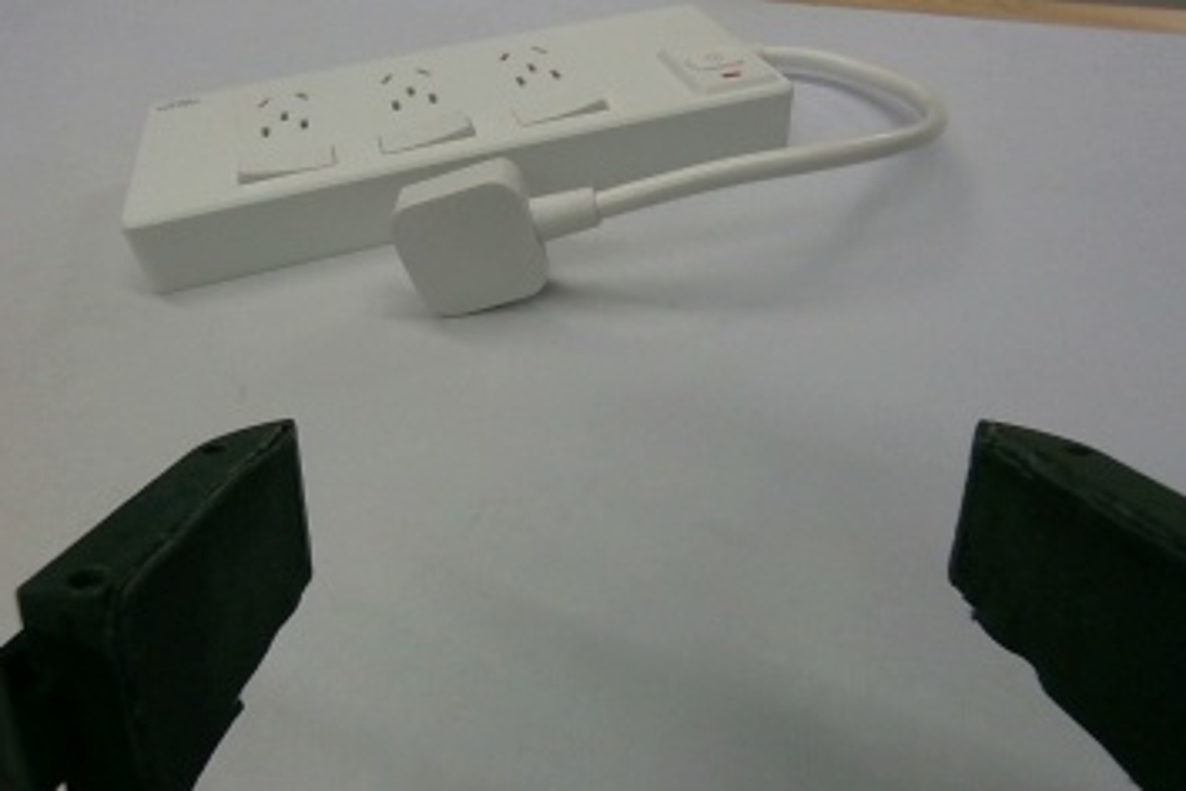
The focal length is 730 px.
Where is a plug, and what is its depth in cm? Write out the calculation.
Pixel: (470, 229)
Endpoints: (405, 263), (592, 200)
Size in the image = √((592 − 405)² + (263 − 200)²) = 197 px
Actual size ≈ 5.2 cm
Distance = focal length × actual size ÷ size in the image = 730 × 5.2 ÷ 197 = 19.3 cm
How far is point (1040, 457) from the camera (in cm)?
8.0
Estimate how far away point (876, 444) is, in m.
0.165
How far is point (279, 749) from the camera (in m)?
0.127
